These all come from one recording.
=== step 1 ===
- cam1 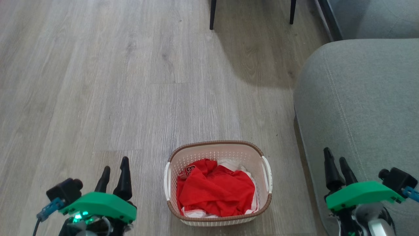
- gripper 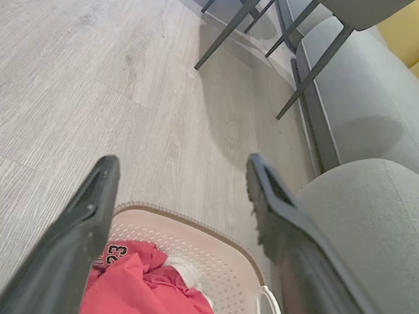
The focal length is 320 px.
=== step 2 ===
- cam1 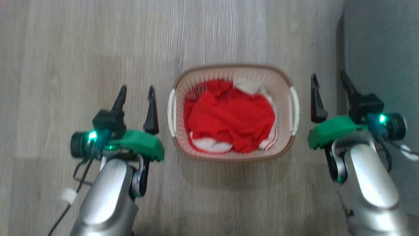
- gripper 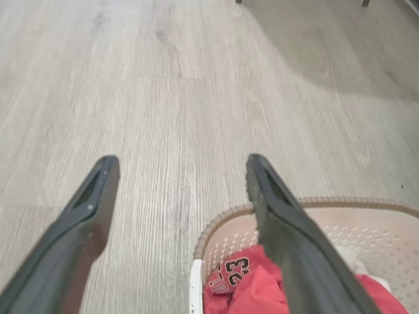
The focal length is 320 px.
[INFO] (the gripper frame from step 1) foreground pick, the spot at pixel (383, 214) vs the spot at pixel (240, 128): The spot at pixel (383, 214).
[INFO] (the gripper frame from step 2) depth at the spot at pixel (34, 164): 21.3 inches.
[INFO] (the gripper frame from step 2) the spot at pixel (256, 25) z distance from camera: 32.2 inches.
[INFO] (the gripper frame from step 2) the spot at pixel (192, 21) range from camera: 31.9 inches.
